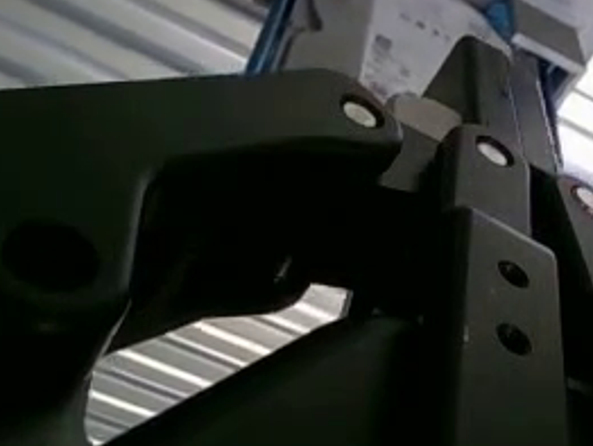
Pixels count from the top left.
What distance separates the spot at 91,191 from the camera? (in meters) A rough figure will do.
That's 0.08 meters.

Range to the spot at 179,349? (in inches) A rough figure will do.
Around 20 inches.

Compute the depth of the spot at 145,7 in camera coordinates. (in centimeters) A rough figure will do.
Maybe 39 centimeters.

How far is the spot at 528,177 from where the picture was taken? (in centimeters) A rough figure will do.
12 centimeters.

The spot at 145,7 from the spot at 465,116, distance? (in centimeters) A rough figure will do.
Roughly 28 centimeters in a straight line.

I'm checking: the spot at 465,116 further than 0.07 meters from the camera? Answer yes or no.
Yes.

